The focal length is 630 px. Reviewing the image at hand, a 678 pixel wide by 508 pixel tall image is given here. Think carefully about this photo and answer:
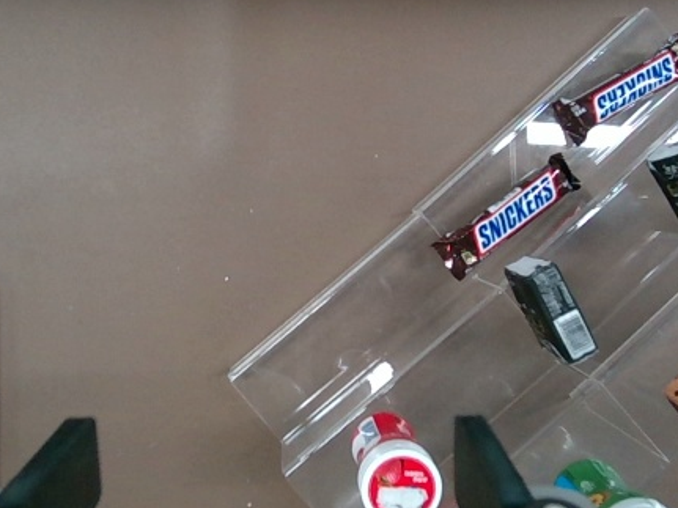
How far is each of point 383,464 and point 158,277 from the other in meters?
0.297

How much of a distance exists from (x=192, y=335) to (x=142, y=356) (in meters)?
0.051

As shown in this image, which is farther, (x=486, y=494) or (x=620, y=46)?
(x=620, y=46)

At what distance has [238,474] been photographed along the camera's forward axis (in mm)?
612

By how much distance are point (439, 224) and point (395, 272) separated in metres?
0.063

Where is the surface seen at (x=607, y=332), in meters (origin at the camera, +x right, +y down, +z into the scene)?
(0.252, 0.073, 0.603)

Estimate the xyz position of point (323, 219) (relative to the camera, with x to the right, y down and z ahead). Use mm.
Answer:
(-15, -34, 601)

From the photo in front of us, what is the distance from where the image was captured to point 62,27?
575mm

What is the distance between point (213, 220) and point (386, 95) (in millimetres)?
207

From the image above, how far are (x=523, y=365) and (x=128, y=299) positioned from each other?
1.250 ft

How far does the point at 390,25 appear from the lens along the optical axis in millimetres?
596

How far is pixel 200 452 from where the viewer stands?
60.8 cm

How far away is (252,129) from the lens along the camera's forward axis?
1.940ft

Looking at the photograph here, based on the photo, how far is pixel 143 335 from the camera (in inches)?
23.51

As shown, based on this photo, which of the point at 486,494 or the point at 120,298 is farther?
the point at 120,298

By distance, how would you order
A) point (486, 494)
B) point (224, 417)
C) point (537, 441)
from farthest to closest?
point (224, 417) → point (537, 441) → point (486, 494)

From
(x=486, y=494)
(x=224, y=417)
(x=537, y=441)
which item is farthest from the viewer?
(x=224, y=417)

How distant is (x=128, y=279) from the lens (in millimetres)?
592

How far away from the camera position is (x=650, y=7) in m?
0.616

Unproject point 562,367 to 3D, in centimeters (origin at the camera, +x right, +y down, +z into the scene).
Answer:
(20.9, 10.5, 60.4)

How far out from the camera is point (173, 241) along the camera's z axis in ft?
1.941

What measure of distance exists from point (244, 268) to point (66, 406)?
0.213 metres

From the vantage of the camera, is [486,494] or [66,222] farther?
[66,222]
